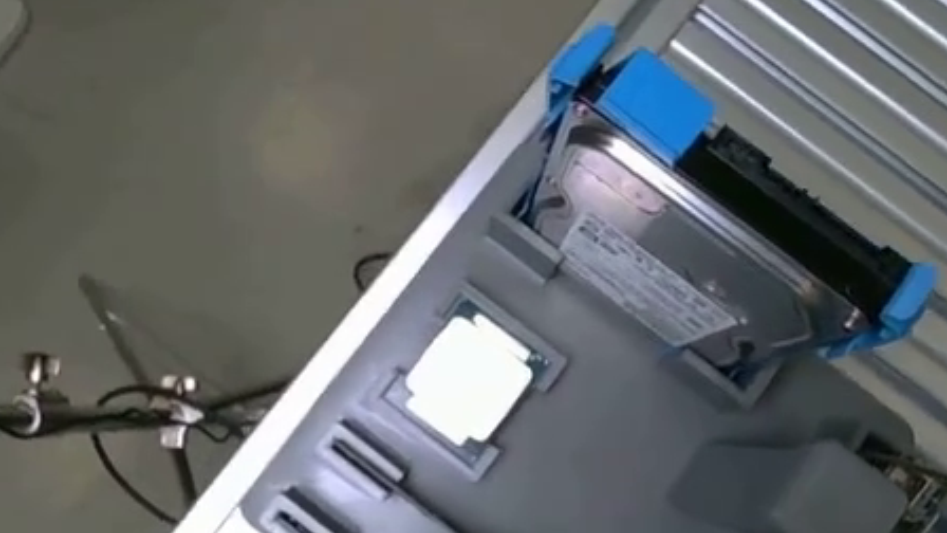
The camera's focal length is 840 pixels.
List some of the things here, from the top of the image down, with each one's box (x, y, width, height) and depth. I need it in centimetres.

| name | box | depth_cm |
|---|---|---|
| light blue plastic object | [547, 23, 68, 104] | 20.8 |
| light blue plastic object | [596, 49, 118, 116] | 21.2 |
| hard drive | [524, 99, 389, 277] | 23.0 |
| light blue plastic object | [822, 264, 114, 96] | 20.3 |

